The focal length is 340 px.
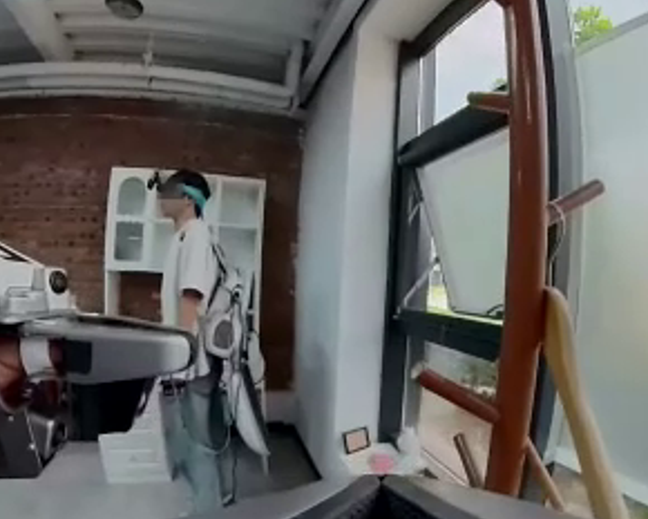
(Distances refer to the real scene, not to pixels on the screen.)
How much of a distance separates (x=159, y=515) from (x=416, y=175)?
7.161 ft

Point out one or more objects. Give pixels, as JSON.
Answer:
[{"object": "person", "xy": [195, 341]}]

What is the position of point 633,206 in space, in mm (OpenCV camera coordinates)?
(749, -156, 625)

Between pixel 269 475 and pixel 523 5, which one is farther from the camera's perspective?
pixel 269 475

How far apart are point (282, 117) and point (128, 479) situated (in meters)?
2.713

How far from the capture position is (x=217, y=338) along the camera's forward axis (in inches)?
51.77

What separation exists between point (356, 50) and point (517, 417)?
187.5 cm

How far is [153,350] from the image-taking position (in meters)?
0.197

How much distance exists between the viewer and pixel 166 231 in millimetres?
2143

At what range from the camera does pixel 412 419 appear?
5.203ft

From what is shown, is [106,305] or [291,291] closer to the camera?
[106,305]

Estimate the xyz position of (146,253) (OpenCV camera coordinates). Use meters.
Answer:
(-1.130, -0.053, 2.095)

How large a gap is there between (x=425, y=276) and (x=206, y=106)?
6.775 feet

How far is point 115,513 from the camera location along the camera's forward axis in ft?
4.523

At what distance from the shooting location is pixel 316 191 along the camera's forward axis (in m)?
2.164

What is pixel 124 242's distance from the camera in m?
2.059

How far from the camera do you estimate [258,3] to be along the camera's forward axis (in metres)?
1.862

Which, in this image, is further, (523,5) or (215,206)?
(215,206)
